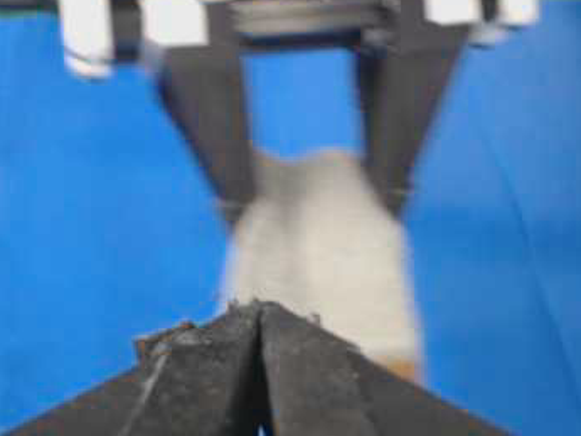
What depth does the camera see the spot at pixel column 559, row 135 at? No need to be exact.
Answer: about 0.65 metres
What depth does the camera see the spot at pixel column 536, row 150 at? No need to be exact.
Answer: about 0.64 metres
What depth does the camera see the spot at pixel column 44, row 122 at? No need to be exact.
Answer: about 0.64 metres
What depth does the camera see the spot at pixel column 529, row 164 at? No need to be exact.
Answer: about 0.63 metres
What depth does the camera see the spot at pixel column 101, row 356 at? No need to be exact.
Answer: about 0.50 metres
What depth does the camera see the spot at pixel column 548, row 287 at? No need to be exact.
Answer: about 0.54 metres
